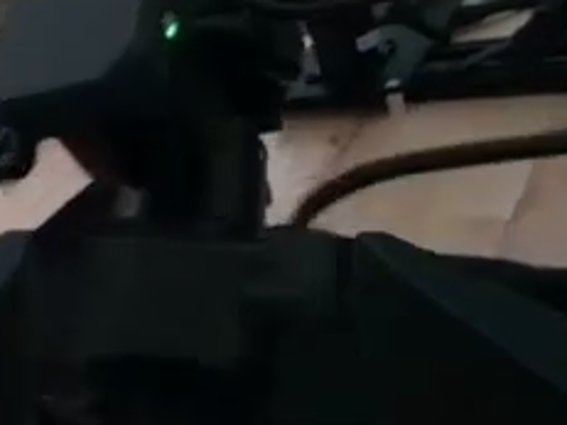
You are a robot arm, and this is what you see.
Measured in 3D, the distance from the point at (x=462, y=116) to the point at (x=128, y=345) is 47 cm.
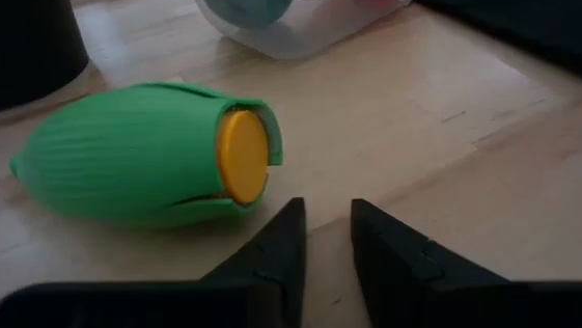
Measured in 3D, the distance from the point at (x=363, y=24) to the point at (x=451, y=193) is 14 cm.
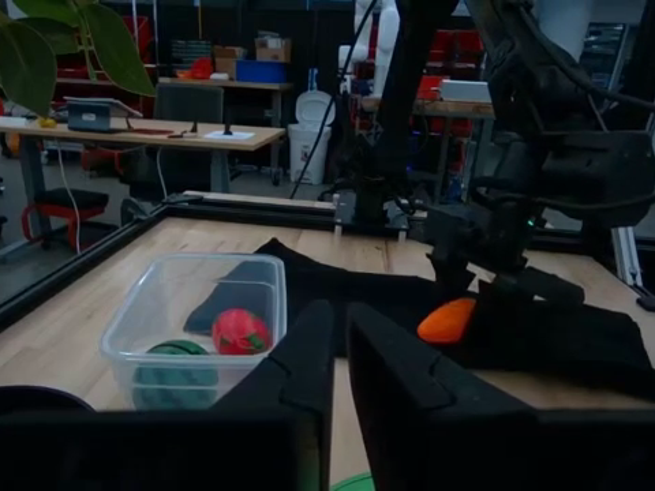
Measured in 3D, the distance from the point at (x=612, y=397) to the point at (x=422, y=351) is 42 cm.
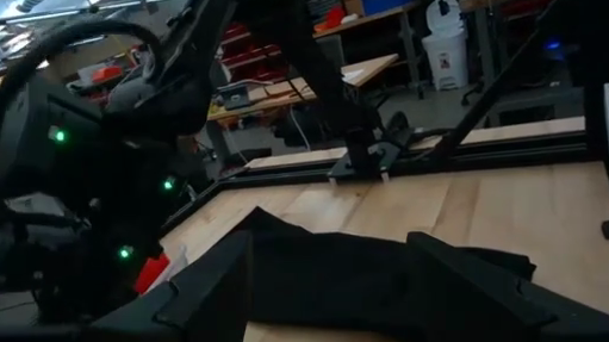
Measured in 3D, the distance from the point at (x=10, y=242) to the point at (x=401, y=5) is 510 cm.
